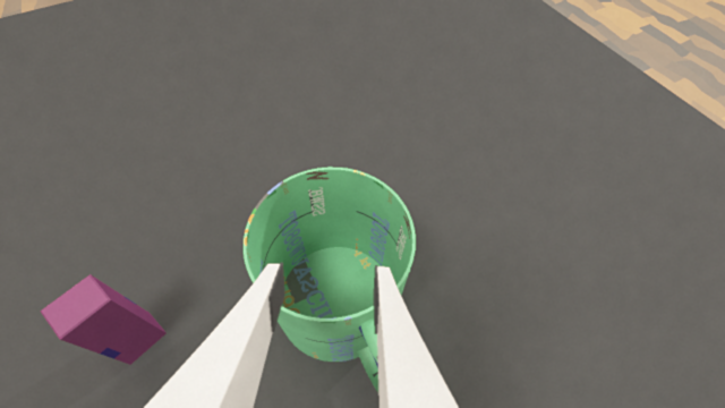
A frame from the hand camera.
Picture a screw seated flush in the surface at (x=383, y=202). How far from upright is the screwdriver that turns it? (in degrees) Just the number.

90

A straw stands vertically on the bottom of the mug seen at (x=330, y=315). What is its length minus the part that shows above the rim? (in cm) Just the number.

10

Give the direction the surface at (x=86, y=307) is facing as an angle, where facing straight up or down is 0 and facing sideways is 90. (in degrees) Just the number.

1

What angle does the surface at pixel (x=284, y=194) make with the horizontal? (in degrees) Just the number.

90

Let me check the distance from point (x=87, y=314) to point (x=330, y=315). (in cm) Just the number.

14

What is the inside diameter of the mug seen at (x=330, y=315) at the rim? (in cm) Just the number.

8

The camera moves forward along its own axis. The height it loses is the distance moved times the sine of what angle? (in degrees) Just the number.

58

